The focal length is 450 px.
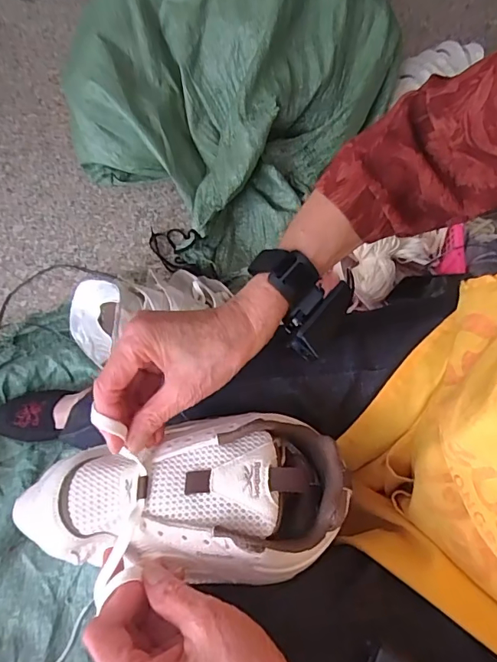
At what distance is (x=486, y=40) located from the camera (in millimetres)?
1057

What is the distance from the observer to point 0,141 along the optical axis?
3.267 ft

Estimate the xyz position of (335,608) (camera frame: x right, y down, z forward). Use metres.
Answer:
(0.060, 0.190, 0.324)

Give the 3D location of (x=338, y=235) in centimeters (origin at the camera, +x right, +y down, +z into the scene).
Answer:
(7.3, -7.7, 35.3)

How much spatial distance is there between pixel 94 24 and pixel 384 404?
76.3 centimetres

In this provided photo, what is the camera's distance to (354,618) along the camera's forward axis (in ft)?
1.045

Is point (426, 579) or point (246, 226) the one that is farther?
point (246, 226)

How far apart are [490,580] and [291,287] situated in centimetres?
23.7

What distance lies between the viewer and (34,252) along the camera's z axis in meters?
0.928

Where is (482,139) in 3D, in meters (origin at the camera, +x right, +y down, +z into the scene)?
(0.164, -0.135, 0.301)

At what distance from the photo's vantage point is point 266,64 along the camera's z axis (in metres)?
0.762

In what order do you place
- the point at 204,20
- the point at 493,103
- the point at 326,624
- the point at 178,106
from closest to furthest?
the point at 493,103
the point at 326,624
the point at 204,20
the point at 178,106

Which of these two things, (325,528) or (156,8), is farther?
(156,8)

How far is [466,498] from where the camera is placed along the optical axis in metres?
0.308

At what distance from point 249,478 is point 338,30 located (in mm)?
796

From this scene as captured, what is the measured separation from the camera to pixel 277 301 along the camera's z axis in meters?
0.342

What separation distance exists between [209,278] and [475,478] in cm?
63.2

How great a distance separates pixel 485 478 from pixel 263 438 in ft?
0.487

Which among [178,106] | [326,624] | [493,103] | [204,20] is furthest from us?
[178,106]

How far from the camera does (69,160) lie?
3.270 feet

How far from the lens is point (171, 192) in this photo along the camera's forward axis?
3.236 ft

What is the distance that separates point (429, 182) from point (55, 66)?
3.486 feet

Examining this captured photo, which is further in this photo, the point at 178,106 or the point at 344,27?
the point at 178,106
